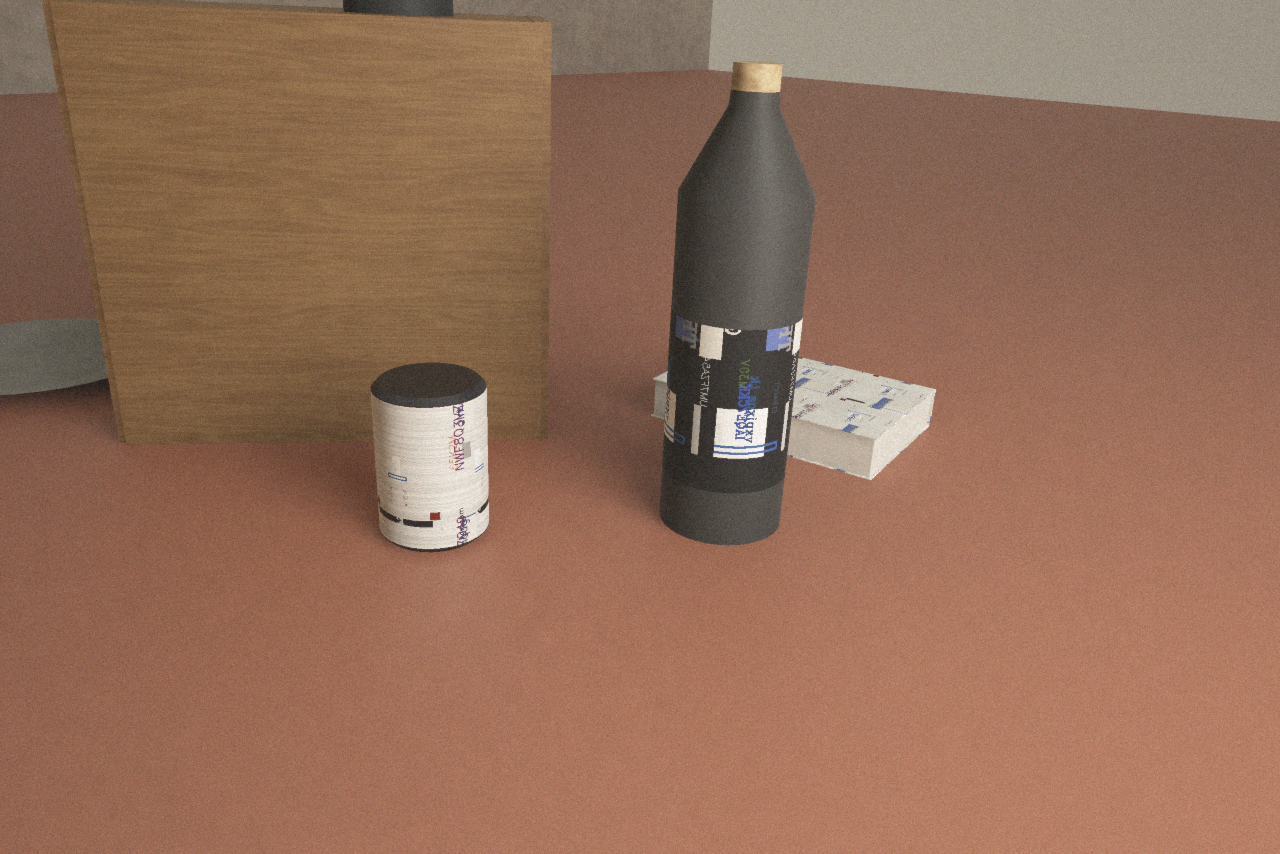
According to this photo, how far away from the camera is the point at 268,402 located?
794 mm

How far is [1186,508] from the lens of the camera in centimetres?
77.1

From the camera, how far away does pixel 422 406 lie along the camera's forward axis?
0.616 metres

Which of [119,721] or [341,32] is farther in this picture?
[341,32]

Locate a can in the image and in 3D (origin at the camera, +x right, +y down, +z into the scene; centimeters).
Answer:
(431, 455), at (-13.2, 1.8, 62.9)

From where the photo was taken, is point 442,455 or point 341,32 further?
point 341,32

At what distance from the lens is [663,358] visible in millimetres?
1043

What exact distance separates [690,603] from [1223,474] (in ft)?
1.672

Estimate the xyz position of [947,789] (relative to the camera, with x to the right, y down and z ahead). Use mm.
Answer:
(148, 174, 479)

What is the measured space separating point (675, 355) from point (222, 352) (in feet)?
1.200

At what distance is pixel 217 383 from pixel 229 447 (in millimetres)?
53

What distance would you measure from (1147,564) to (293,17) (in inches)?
27.58

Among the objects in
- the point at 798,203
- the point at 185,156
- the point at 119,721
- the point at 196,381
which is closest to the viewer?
the point at 119,721

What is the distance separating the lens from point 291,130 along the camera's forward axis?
2.350ft

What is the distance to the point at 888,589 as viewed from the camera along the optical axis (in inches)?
25.33

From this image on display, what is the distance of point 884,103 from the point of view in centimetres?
414.9

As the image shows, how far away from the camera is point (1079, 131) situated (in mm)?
3430

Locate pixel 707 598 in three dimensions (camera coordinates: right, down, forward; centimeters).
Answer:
(4.2, 10.8, 62.4)
